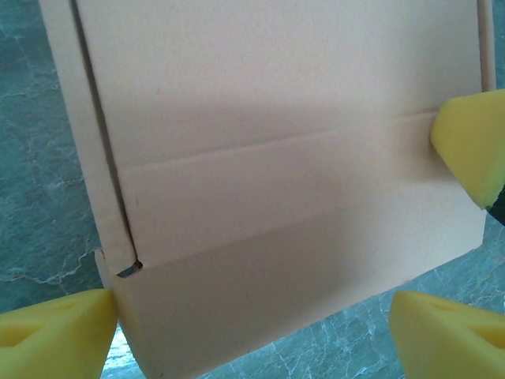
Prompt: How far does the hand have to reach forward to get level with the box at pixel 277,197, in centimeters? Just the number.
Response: 1.5

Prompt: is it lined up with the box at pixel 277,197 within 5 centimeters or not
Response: yep

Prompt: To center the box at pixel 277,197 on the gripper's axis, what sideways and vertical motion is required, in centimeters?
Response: 0.7 right, 2.9 up

